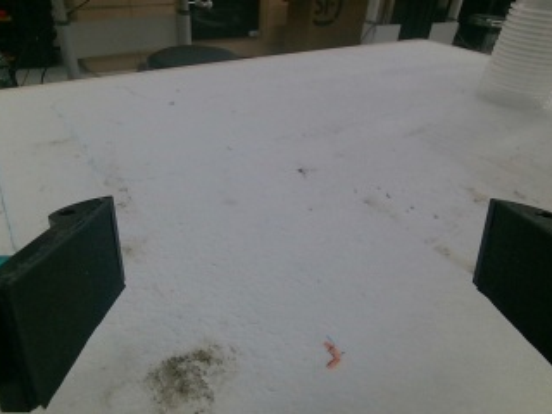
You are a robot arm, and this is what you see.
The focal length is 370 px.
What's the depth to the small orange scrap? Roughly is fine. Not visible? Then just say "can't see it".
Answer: 14 centimetres
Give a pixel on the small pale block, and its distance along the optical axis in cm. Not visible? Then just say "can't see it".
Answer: can't see it
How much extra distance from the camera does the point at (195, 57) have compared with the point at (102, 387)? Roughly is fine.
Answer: 97 centimetres
